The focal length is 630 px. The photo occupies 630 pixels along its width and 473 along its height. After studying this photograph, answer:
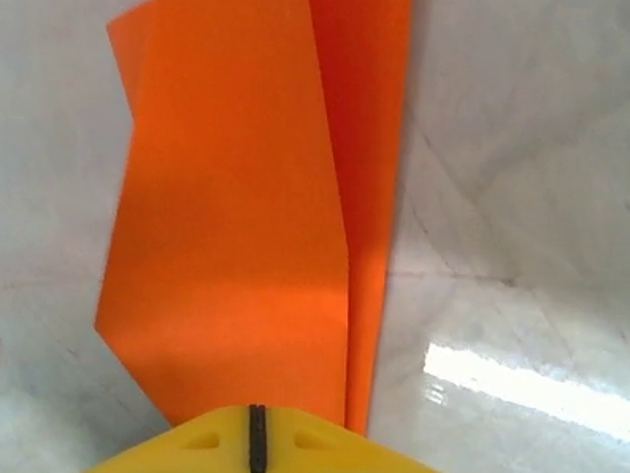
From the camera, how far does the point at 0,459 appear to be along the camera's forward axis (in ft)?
0.735

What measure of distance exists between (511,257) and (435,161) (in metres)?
0.021

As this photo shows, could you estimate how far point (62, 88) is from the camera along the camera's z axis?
0.501ft

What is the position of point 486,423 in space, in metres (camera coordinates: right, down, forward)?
(0.032, 0.035, 0.124)

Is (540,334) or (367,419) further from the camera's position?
(367,419)

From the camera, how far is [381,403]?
135mm

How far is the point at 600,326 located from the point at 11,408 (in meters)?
0.188

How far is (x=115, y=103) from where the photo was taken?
146 mm

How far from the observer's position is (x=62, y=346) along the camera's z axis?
0.184m

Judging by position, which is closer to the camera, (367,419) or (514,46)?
(514,46)

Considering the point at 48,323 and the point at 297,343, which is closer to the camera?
the point at 297,343

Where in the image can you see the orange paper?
(242, 205)

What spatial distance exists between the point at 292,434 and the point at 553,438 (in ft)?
0.196

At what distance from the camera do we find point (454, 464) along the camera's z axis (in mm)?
131

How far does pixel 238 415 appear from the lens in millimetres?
86

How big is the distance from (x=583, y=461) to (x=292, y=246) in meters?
0.065

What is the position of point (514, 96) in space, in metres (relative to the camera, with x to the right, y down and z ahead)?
(0.032, -0.023, 0.104)

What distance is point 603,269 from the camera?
0.106 meters
